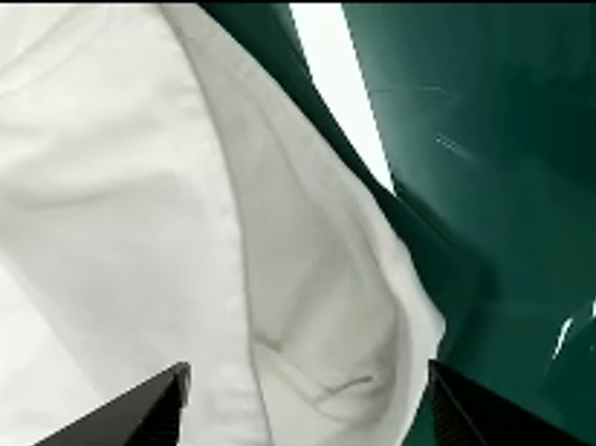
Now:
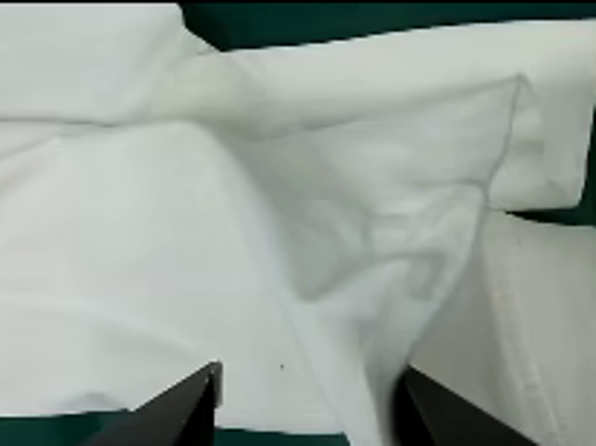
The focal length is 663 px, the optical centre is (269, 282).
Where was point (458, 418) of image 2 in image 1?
on the gripper
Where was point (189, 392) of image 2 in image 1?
on the gripper
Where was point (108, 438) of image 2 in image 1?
on the gripper
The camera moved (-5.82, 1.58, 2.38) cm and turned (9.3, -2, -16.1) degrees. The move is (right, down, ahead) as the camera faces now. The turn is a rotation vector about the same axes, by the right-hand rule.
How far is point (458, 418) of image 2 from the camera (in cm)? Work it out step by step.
Same point in image 1: it moves with the camera, so can't triangulate
Estimated depth ≈ 13.4 cm
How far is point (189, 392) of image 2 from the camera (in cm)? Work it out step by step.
Same point in image 1: it moves with the camera, so can't triangulate
Estimated depth ≈ 14.5 cm
